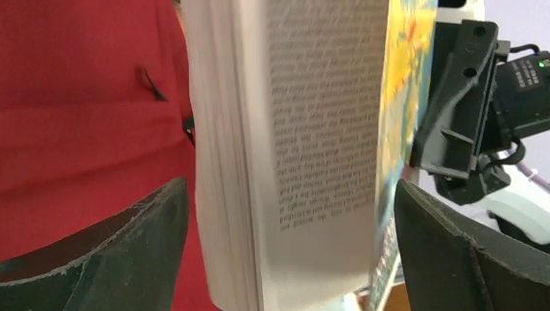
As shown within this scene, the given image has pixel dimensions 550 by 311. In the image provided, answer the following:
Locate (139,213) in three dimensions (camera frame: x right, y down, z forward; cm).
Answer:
(-3.4, 1.5, 10.7)

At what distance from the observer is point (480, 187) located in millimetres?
369

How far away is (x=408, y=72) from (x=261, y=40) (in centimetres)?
7.2

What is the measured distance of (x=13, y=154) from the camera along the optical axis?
0.894 feet

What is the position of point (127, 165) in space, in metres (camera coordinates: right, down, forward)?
(-0.135, 0.009, 0.388)

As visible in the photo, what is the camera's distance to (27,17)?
1.003 ft

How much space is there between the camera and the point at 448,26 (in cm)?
26.4

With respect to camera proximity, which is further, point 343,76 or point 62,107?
point 62,107

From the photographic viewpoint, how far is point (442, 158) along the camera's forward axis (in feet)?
0.78

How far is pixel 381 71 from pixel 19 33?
0.942ft

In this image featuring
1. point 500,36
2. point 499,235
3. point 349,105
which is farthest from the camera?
point 500,36

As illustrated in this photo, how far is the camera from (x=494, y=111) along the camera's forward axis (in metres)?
0.32

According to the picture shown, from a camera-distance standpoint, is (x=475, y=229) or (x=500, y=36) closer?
(x=475, y=229)

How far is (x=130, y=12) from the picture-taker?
0.42 m

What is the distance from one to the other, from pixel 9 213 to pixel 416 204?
26.9 centimetres

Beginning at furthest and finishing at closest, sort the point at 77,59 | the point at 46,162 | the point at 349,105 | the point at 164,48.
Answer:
the point at 164,48 > the point at 77,59 > the point at 46,162 > the point at 349,105

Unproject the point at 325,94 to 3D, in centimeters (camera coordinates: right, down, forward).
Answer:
(1.4, -1.6, 10.9)

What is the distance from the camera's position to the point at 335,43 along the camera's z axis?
0.347 ft

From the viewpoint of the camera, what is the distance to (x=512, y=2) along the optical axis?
687 millimetres

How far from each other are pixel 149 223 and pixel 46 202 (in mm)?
242

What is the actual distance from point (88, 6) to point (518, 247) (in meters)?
0.39

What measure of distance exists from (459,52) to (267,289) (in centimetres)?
19.5
